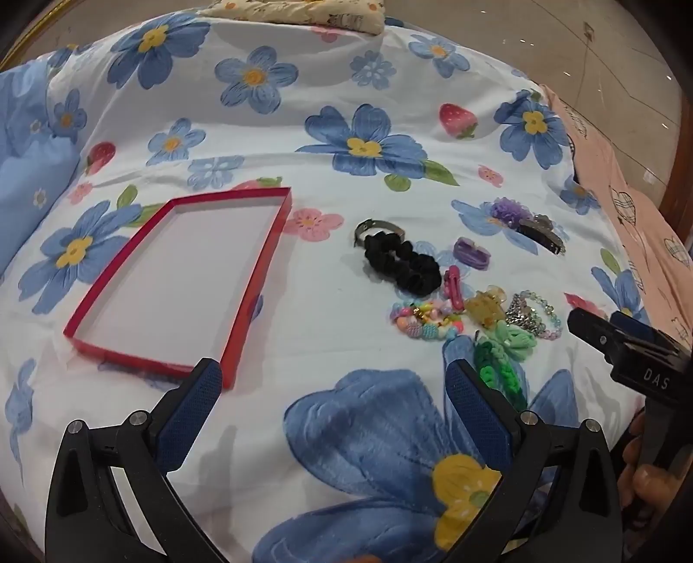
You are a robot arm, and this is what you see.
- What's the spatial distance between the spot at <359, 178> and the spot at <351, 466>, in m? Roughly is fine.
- About 0.42 metres apart.
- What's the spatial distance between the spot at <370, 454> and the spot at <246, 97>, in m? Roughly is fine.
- About 0.63 metres apart.
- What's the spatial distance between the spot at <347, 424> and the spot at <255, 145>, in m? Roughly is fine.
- About 0.53 metres apart.
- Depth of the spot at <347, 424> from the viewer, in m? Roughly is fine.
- Maybe 0.15 metres.
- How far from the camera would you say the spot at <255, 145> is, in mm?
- About 487 millimetres from the camera.
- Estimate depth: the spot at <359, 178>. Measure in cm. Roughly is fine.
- The camera is 43 centimetres from the spot at <359, 178>.
